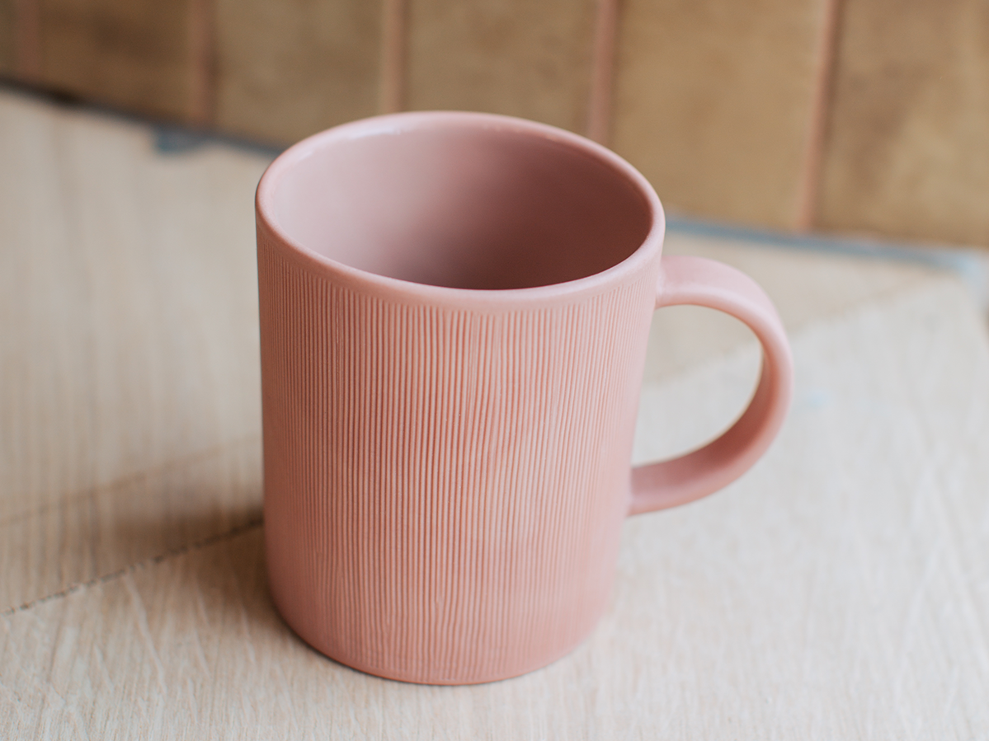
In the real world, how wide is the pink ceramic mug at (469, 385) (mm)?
117 mm

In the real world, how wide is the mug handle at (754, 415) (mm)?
36 mm

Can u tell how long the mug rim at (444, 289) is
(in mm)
83 mm

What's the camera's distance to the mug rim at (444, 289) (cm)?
44.2 cm

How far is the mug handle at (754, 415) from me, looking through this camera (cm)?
50.1 cm

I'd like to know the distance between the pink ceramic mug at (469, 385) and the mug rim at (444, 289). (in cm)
2.1 cm

